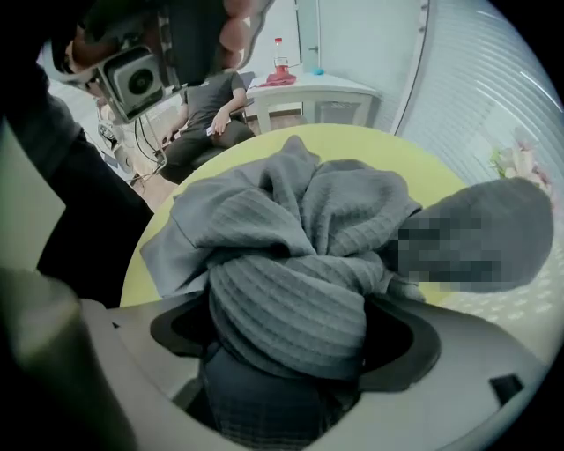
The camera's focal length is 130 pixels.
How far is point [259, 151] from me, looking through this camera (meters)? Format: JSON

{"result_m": 0.240}

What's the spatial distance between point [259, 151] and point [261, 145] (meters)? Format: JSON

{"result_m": 0.016}

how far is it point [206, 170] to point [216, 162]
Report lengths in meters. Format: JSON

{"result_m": 0.024}

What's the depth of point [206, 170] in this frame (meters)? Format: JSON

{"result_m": 0.223}

